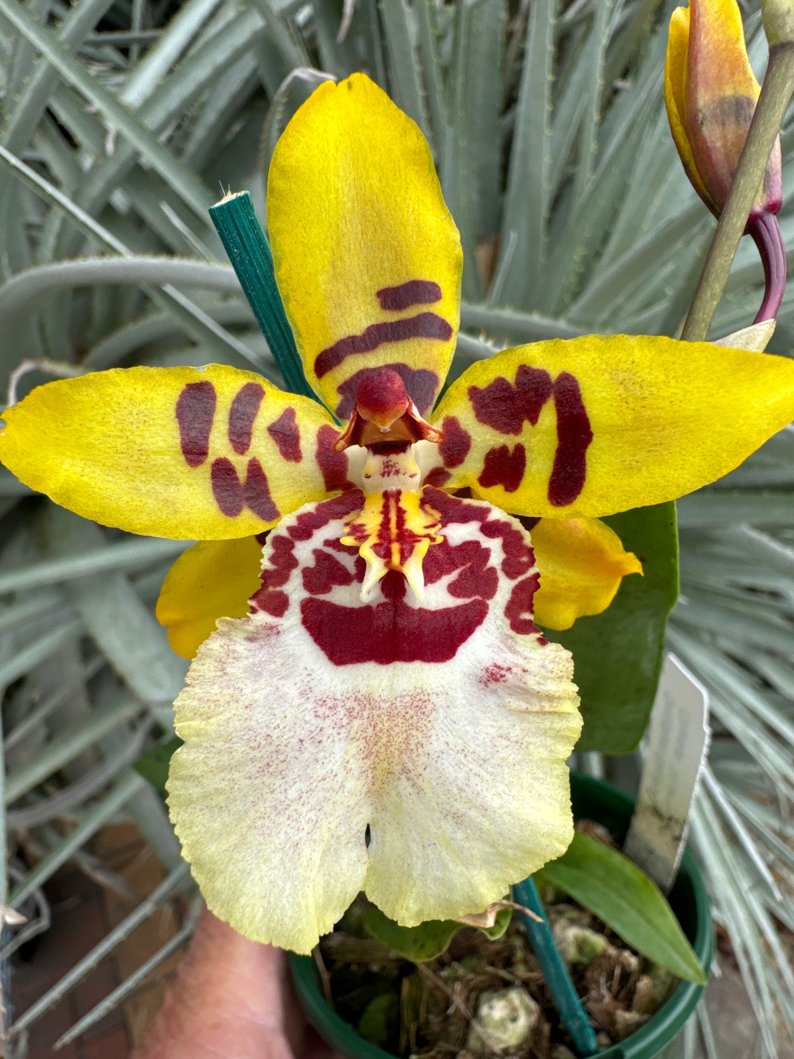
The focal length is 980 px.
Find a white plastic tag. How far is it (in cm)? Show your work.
Pixel: (668, 772)
Edge pixels: (655, 882), (685, 666)
Size in the image = sqrt((685 - 655)^2 + (882 - 666)^2) = 218 px
Actual size: about 5.0 cm
Depth = focal length * actual size / size in the image = 980 * 5.0 / 218 = 22.5 cm
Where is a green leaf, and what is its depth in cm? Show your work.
Pixel: (627, 634)
Edge pixels: (601, 751), (656, 505)
Size in the image = sqrt((656 - 601)^2 + (751 - 505)^2) = 252 px
Actual size: about 5.5 cm
Depth = focal length * actual size / size in the image = 980 * 5.5 / 252 = 21.4 cm
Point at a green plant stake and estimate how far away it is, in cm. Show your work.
Pixel: (258, 283)
Edge pixels: (226, 196), (305, 395)
Size in the image = sqrt((305 - 226)^2 + (395 - 196)^2) = 214 px
Actual size: about 3.7 cm
Depth = focal length * actual size / size in the image = 980 * 3.7 / 214 = 16.9 cm
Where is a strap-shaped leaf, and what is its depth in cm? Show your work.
Pixel: (626, 903)
Edge pixels: (567, 850), (704, 978)
Size in the image = sqrt((704 - 567)^2 + (978 - 850)^2) = 187 px
Actual size: about 4.3 cm
Depth = focal length * actual size / size in the image = 980 * 4.3 / 187 = 22.5 cm
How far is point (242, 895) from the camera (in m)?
0.15
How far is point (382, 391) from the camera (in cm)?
16.1
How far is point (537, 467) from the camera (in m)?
0.17
